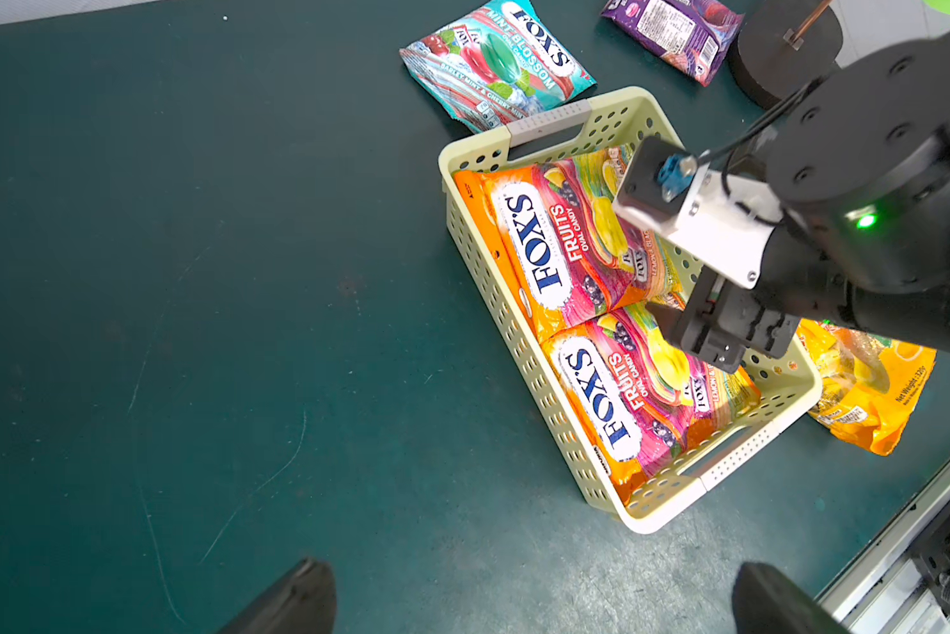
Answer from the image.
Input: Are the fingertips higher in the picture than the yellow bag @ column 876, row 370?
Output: no
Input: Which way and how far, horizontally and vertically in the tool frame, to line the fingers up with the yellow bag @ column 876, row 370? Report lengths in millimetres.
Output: right by 322; down by 116
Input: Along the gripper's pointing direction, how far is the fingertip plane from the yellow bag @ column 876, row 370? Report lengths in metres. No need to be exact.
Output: 0.29
